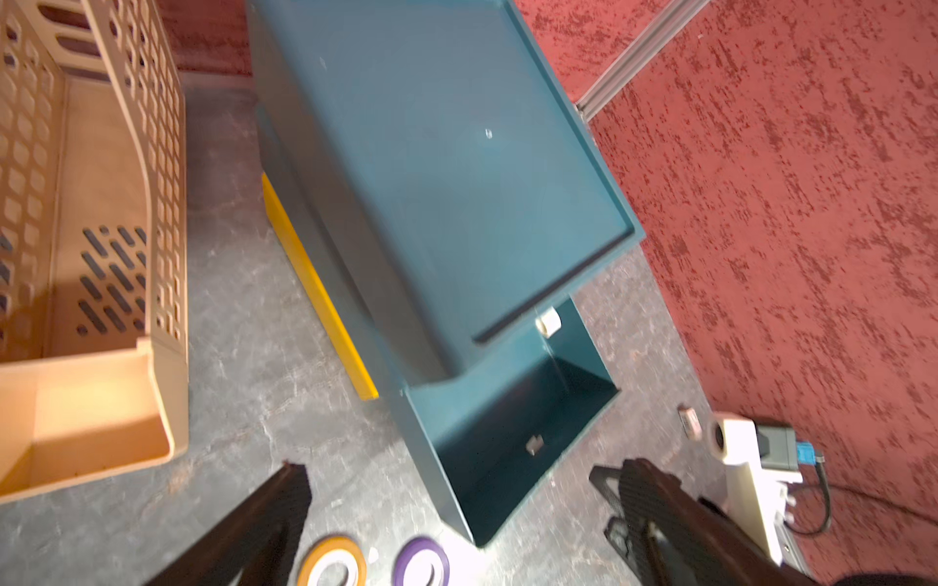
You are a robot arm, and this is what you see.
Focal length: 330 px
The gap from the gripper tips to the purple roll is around 0.284 m.
